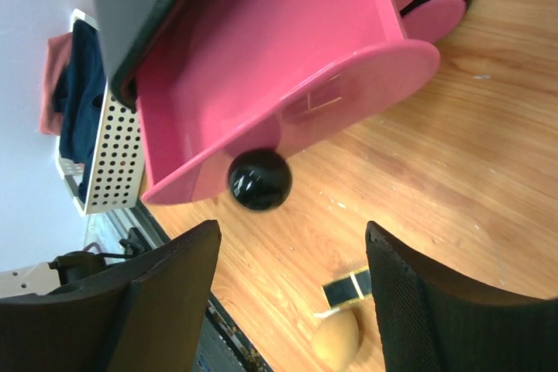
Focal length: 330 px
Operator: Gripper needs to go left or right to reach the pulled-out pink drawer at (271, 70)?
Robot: Left.
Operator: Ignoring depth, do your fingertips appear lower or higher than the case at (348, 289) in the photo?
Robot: Higher.
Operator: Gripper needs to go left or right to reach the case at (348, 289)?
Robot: Right.
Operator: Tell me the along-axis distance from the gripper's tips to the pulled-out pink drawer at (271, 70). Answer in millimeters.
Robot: 85 millimeters.
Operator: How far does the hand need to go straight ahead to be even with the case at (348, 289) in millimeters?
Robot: 32 millimeters.
